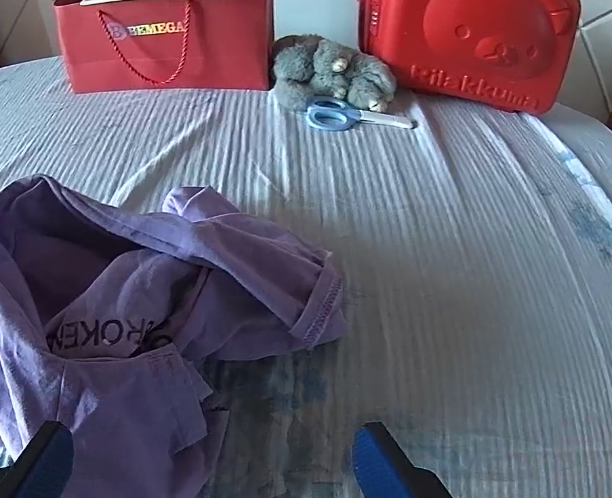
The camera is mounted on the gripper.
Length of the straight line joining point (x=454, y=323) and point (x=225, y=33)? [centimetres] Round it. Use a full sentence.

A straight line from point (x=454, y=323) to point (x=225, y=33) would be 39 centimeters long.

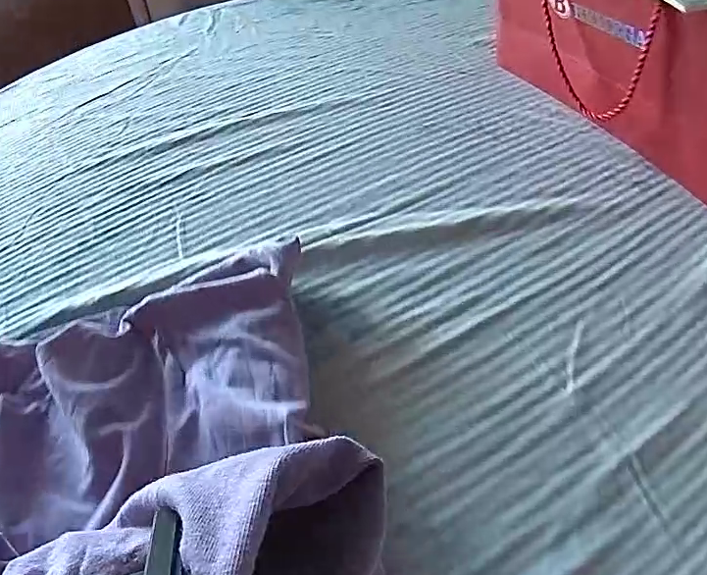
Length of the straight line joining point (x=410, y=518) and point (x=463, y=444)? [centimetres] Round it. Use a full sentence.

A straight line from point (x=410, y=518) to point (x=463, y=444) would be 4 centimeters long.

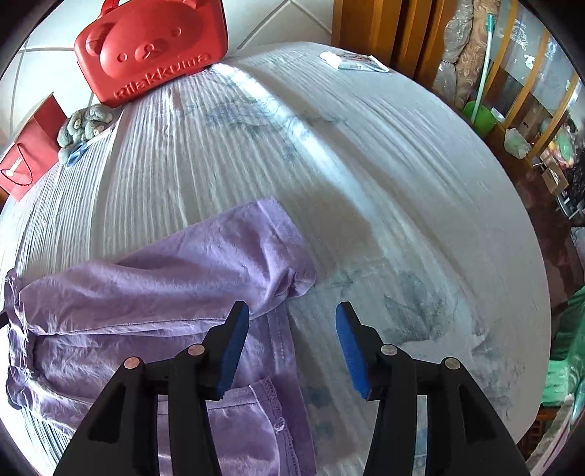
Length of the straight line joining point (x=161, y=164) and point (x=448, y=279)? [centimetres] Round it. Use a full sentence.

A straight line from point (x=161, y=164) to point (x=448, y=279) would be 31 centimeters long.

